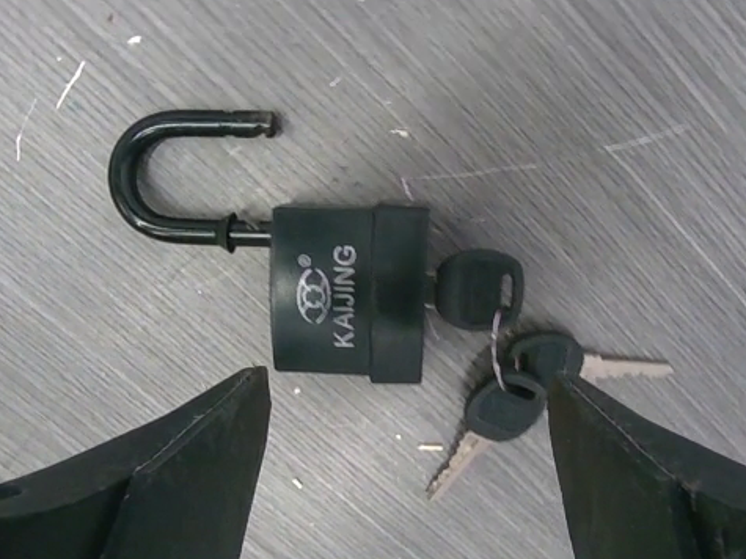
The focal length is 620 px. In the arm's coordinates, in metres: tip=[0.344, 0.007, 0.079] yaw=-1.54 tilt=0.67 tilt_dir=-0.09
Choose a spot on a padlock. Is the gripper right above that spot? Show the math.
Padlock: at (349, 267)
Where the gripper would land: (396, 341)
Offset right in the image ~ -0.013 m
Offset up in the image ~ 0.022 m
Image right, in the arm's axes = (cos(yaw), sin(yaw)) = (cos(-1.54), sin(-1.54)) = (0.031, -1.000)
Image up, in the arm's axes = (-sin(yaw), cos(yaw)) = (1.000, 0.031)
Move = offset right * image right + offset up * image up = -0.013 * (0.031, -1.000) + 0.022 * (1.000, 0.031) = (0.022, 0.014) m
Target = tip + move = (0.344, 0.007) + (0.022, 0.014) = (0.366, 0.021) m
Length of the move = sqrt(0.022**2 + 0.014**2) = 0.026 m
Lined up (within 0.02 m)? 0.026 >= 0.02, so no
